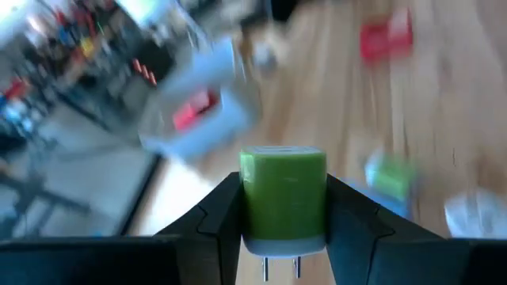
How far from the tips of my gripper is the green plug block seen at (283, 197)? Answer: 2.7cm.
